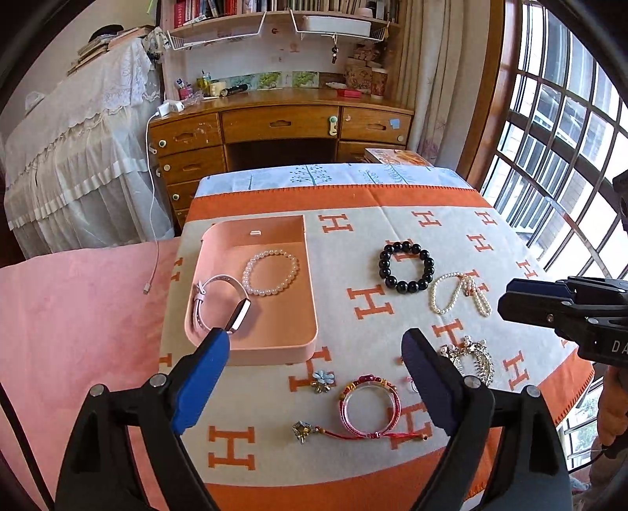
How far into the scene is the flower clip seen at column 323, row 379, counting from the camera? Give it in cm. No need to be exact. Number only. 21
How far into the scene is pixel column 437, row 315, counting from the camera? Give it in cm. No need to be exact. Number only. 27
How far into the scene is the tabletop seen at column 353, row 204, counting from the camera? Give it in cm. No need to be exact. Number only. 41
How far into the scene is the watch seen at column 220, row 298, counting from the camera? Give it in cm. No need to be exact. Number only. 28
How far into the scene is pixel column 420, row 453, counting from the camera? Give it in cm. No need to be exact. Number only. 17
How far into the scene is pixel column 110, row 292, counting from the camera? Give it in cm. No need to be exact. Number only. 41
